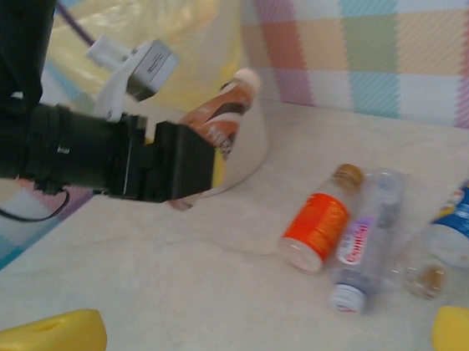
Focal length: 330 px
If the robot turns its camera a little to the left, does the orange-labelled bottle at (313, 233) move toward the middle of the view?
No
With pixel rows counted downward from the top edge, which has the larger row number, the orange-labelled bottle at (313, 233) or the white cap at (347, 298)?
The white cap
